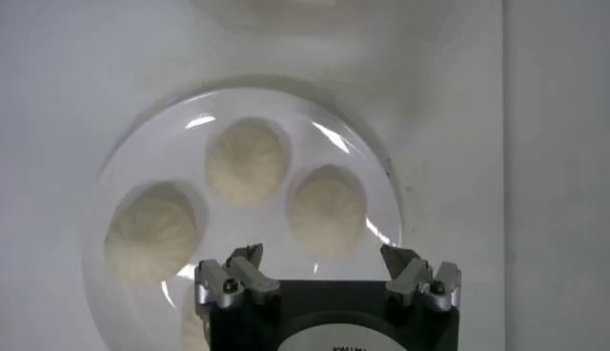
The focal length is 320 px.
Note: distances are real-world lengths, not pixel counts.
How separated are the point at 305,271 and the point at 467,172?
0.22 meters

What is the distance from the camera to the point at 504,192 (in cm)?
37.2

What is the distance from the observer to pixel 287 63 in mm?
351

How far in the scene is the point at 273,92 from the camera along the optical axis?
32.3cm

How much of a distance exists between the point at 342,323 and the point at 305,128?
23.3 cm

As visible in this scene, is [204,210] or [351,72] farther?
[351,72]

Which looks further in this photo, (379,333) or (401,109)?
(401,109)

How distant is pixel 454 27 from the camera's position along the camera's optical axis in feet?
1.24

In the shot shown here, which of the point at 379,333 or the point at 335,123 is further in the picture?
the point at 335,123

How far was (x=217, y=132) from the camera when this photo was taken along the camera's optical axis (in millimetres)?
326

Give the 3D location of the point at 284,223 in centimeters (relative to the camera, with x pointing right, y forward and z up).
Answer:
(-2.6, 33.7, -4.7)

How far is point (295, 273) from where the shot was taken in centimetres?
33.6

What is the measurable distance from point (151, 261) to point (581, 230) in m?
0.39

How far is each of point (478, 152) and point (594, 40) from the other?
0.458 ft

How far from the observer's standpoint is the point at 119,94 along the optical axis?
0.33 meters

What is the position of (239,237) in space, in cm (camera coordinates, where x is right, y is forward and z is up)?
(-7.2, 33.1, -6.0)

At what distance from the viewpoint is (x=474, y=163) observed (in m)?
0.37
